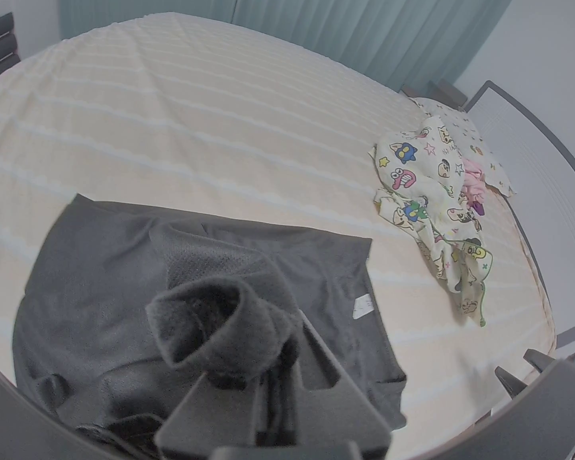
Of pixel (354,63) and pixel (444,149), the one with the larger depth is pixel (354,63).
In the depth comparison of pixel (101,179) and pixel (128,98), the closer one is pixel (101,179).
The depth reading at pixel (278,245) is 21 centimeters.
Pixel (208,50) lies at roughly 43 centimeters from the camera.
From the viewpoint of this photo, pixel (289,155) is 31 centimeters away.
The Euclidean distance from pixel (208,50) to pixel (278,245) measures 60 centimeters.
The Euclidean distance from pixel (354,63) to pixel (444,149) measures 127 centimeters.
